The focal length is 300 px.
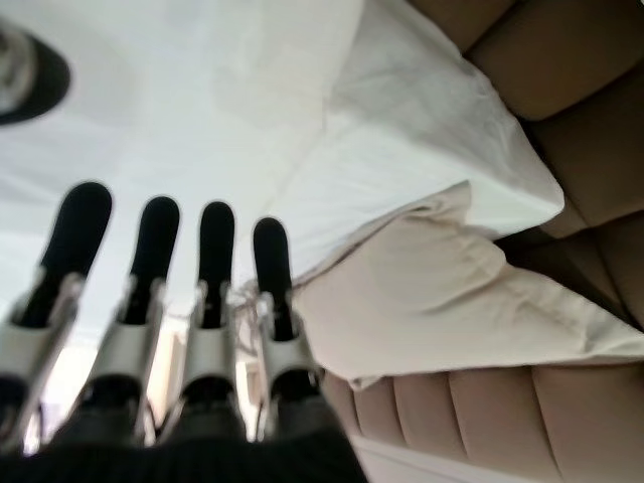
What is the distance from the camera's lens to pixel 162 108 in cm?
17.3

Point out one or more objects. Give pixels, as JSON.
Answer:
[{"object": "padded tan headboard", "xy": [564, 71]}]

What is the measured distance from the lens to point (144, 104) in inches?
6.71
